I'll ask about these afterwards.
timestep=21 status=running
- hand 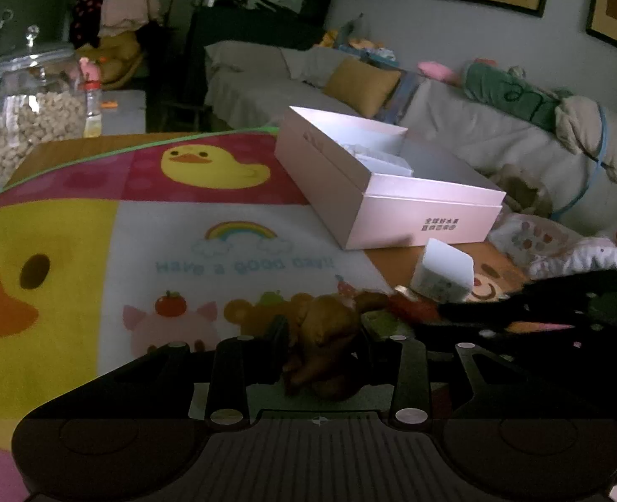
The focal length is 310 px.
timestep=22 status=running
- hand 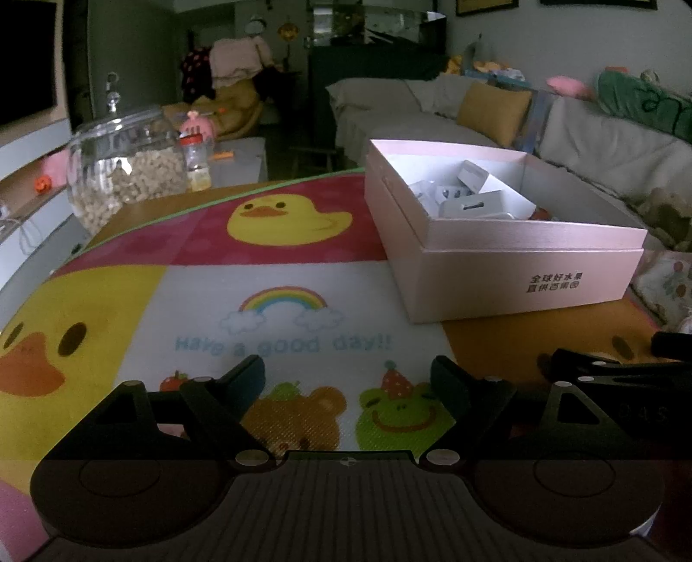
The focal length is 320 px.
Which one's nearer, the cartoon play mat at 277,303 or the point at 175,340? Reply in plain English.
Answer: It's the point at 175,340.
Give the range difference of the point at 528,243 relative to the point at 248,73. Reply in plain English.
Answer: Close to -177.2 cm.
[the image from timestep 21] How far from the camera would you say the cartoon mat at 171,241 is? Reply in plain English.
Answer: The cartoon mat at 171,241 sits about 20.5 cm away.
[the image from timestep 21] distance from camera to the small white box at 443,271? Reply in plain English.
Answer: Close to 21.8 cm.
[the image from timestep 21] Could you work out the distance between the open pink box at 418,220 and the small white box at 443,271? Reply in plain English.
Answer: 5.9 cm or so.
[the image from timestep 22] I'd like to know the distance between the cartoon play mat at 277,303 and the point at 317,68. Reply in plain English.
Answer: It comes to 213.9 cm.
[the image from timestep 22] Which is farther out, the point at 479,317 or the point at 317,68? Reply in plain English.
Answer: My answer is the point at 317,68.
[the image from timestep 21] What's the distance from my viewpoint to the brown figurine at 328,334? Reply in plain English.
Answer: Roughly 13.0 cm from the viewpoint.
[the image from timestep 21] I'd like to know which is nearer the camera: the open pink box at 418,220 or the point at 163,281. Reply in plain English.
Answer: Going with the point at 163,281.
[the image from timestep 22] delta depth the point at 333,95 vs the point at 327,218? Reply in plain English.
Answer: It's 150.1 cm deeper.
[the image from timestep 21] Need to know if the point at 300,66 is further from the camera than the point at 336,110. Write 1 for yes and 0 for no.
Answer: 1
